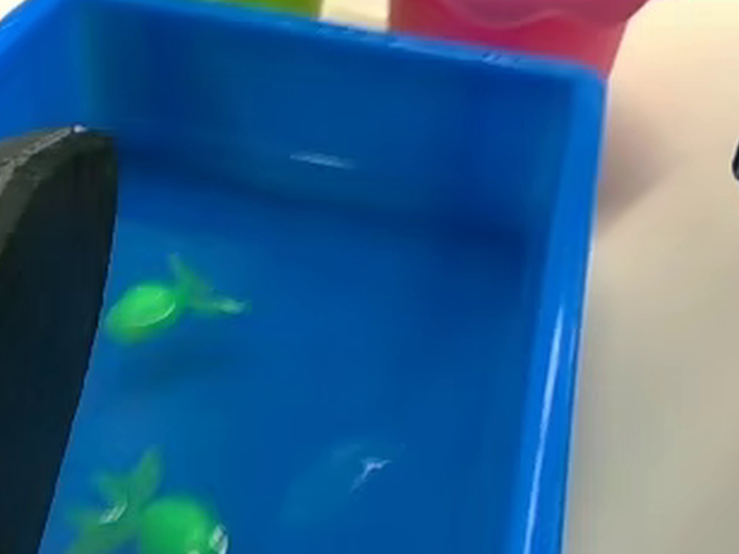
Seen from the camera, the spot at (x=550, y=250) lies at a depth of 9 inches.
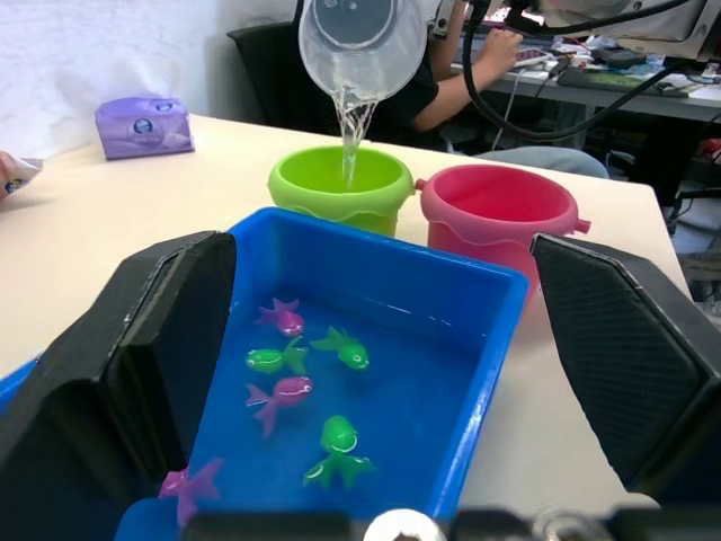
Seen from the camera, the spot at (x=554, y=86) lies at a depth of 42 inches.
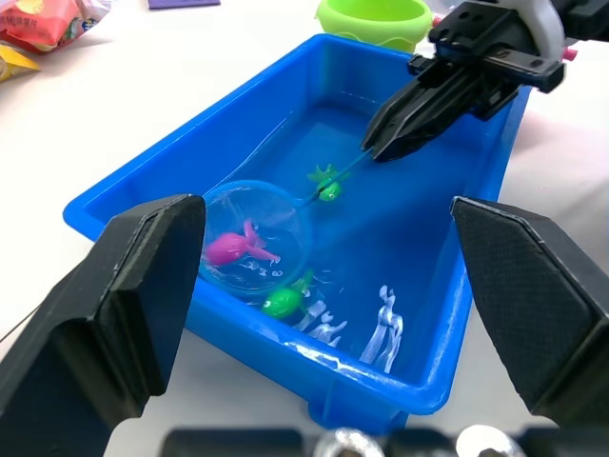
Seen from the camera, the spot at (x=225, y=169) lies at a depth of 11 inches.
